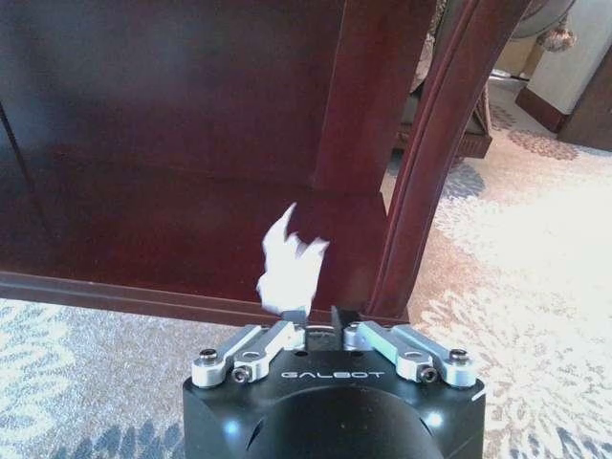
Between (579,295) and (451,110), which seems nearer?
(451,110)

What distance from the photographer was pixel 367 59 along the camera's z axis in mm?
808

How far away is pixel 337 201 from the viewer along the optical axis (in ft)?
3.164

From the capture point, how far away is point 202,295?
0.687 m

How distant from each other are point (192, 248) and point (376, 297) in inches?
15.07

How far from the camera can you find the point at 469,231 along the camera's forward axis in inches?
41.89

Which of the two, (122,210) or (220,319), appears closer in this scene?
(220,319)

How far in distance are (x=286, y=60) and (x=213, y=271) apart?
48.1 centimetres

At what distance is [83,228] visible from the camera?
78.1 cm

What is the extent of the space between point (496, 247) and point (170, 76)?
0.941 m

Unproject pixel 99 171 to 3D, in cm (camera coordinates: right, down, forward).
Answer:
(-50.6, -15.0, 93.3)

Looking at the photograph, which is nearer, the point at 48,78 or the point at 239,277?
the point at 239,277

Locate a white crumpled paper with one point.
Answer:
[290, 268]

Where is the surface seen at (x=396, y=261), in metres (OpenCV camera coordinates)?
(0.162, 0.051, 0.637)

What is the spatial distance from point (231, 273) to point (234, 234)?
11.2 centimetres

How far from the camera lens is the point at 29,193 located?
0.851m

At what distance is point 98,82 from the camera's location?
0.858m

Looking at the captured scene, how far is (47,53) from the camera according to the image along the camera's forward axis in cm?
82.5
